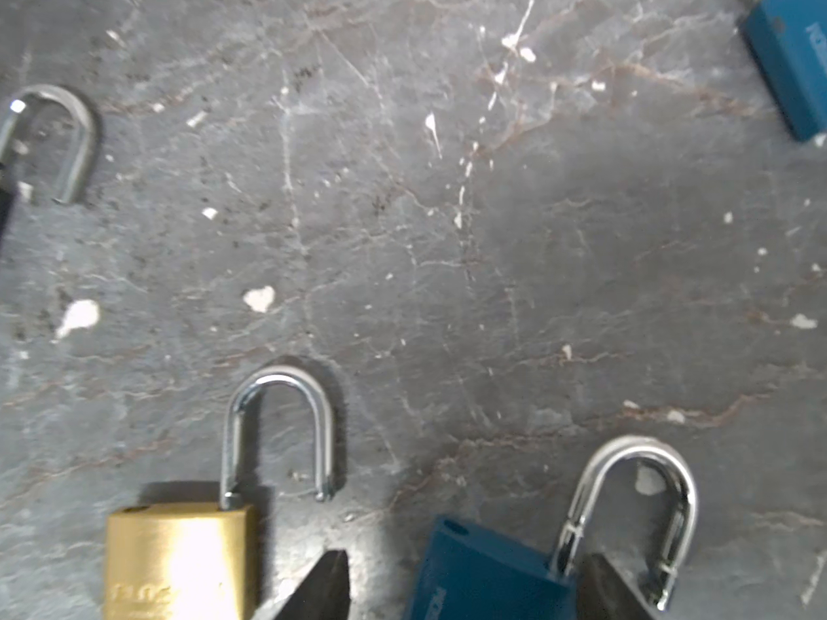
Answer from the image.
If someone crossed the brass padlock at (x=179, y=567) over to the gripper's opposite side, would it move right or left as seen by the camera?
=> Right.
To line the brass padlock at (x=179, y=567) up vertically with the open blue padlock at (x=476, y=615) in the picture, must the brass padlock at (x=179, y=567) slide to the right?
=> Yes.
